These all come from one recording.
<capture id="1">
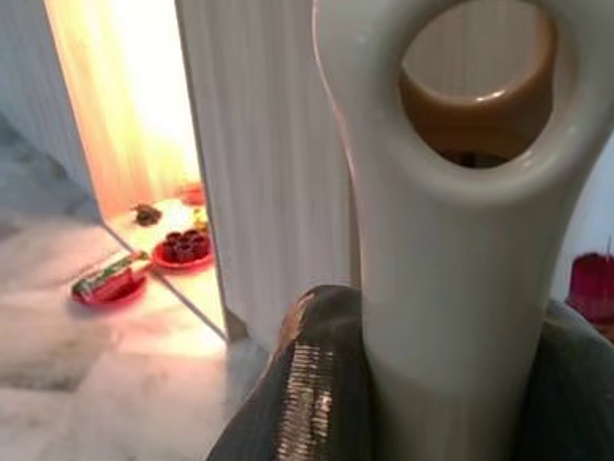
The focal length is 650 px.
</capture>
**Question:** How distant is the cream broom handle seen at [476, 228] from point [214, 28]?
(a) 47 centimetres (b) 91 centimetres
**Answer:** b

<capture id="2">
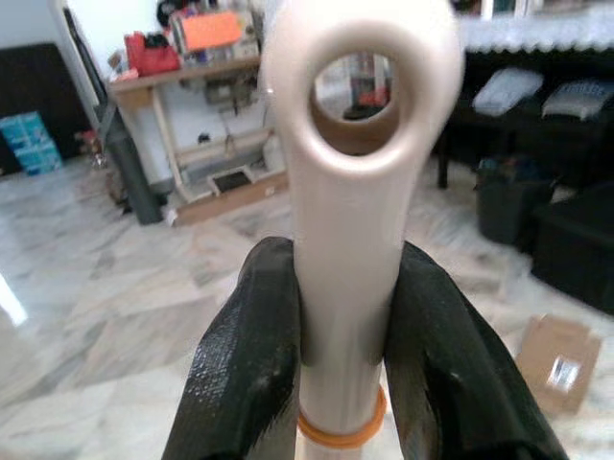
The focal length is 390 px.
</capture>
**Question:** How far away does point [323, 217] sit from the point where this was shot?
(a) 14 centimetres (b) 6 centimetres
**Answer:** b

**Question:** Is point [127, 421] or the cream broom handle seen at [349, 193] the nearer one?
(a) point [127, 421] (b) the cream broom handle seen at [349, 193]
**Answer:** b

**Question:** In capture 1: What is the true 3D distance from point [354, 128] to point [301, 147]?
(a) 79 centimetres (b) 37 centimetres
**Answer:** a

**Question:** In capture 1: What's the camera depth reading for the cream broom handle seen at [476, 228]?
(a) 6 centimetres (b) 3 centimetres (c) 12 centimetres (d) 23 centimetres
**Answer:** a

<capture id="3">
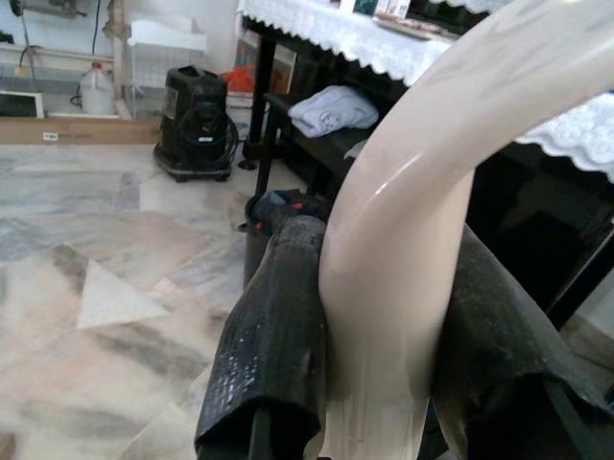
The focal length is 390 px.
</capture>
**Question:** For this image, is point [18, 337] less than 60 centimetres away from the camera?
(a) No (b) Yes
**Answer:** a

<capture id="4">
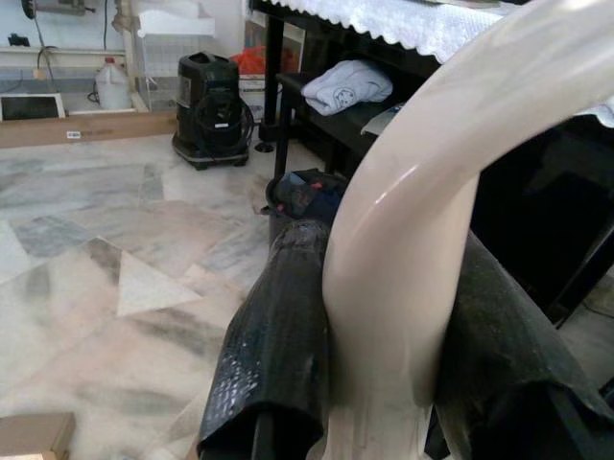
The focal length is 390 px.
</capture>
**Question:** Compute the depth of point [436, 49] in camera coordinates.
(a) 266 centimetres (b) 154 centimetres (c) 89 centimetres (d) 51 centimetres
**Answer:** c

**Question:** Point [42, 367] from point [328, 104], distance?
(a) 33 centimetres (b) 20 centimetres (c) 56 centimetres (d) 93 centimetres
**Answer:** d

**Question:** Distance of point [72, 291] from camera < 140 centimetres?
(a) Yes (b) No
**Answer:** a

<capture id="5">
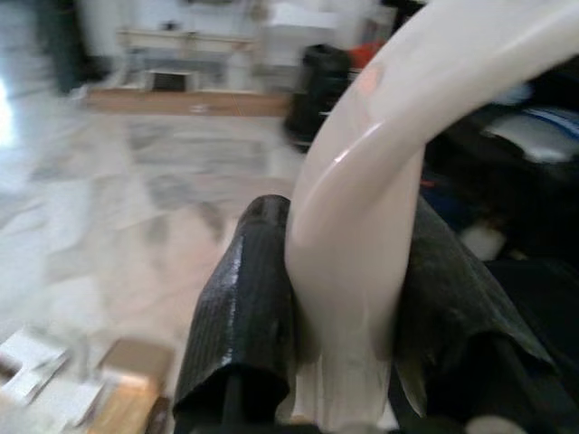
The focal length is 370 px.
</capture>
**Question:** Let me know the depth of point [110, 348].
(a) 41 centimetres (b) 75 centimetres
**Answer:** b

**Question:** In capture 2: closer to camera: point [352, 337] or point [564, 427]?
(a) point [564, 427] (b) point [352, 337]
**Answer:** b

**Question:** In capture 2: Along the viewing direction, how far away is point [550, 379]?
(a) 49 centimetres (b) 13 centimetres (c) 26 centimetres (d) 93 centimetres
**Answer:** d

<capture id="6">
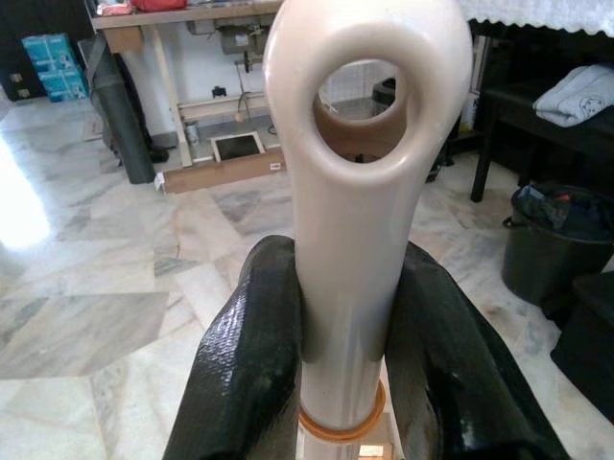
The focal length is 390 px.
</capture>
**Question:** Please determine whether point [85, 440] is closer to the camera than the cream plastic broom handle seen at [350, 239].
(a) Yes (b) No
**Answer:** b

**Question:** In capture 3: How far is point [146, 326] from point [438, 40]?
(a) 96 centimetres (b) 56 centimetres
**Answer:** a

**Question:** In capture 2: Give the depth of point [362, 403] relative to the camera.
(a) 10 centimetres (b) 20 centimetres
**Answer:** a

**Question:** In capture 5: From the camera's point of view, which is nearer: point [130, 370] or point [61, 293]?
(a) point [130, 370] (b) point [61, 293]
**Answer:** a

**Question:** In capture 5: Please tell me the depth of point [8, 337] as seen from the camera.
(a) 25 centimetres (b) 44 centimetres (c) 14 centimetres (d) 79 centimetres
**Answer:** d

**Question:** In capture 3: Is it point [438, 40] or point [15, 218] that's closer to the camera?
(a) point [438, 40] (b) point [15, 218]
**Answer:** a

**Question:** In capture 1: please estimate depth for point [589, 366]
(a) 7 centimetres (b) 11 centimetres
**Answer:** a

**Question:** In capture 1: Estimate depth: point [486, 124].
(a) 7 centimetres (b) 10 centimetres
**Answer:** a

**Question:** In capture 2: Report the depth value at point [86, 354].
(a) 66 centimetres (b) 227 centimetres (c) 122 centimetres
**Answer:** c

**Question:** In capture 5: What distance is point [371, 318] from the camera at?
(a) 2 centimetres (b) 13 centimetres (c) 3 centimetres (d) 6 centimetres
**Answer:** d

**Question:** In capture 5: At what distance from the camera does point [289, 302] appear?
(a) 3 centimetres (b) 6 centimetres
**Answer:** b

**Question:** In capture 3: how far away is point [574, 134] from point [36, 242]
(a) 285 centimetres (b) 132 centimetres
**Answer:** b

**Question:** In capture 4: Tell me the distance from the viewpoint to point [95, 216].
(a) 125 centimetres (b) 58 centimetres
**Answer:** a

